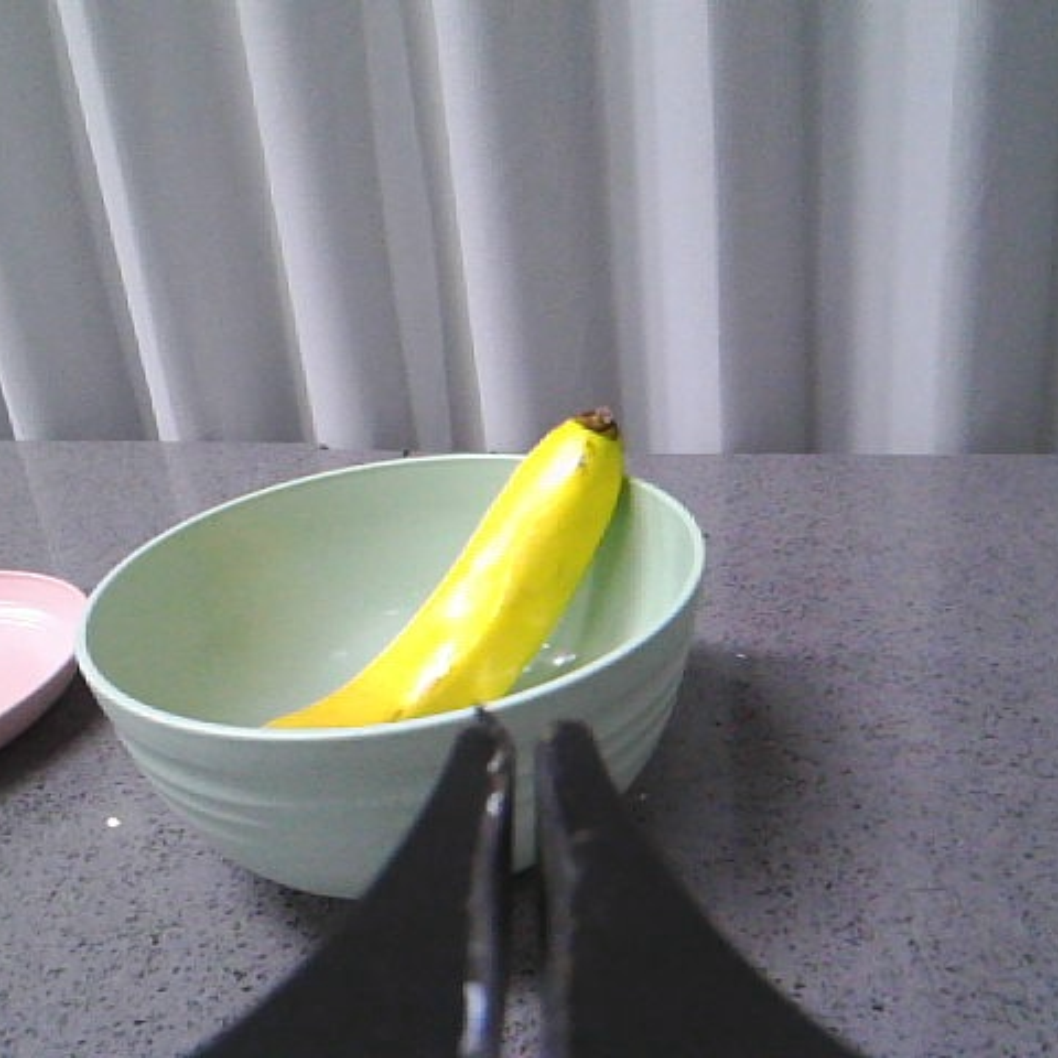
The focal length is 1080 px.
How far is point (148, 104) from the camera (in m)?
0.72
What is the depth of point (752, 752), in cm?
39.1
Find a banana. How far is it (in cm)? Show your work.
Location: (501, 596)
Edge pixels: (444, 575), (530, 658)
Size in pixels = √((530 − 444)² + (658 − 575)²) = 120 px
Physical size ≈ 4.2 cm
Depth = focal length × physical size / size in pixels = 1080 × 4.2 / 120 = 37.8 cm
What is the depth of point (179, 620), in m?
0.39
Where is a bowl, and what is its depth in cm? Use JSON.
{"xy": [256, 605], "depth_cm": 41.5}
